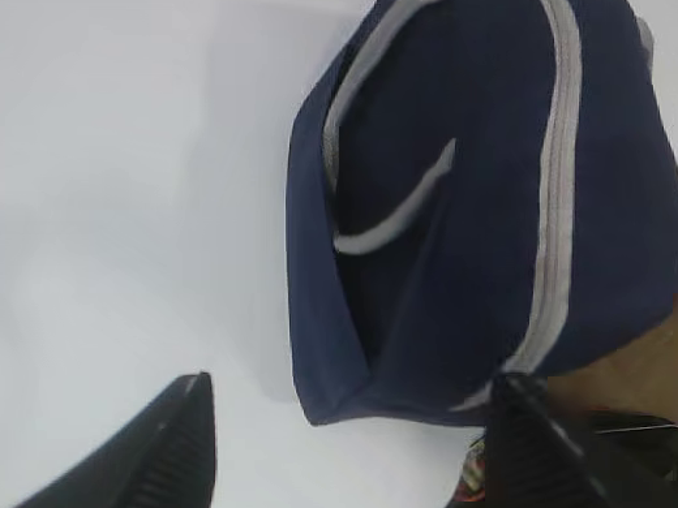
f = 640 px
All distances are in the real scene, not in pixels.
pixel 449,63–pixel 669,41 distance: 309 mm
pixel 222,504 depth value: 427 mm
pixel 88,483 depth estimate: 81 mm
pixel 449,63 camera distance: 296 mm
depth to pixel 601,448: 90 mm
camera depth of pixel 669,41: 509 mm
